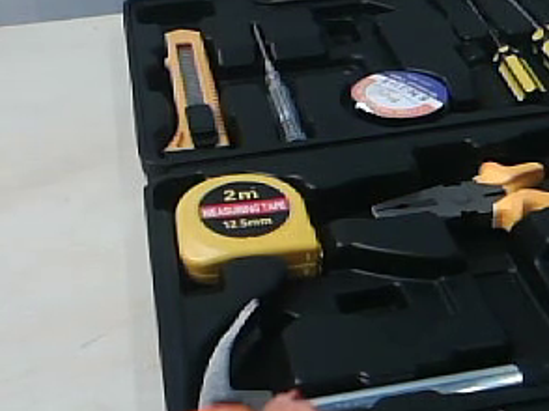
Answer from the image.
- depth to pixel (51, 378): 38.3 cm.
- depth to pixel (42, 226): 47.7 cm.
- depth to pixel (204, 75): 55.0 cm.
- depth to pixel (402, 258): 39.8 cm.
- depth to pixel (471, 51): 57.9 cm.
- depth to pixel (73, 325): 41.0 cm.
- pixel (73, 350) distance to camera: 39.7 cm.
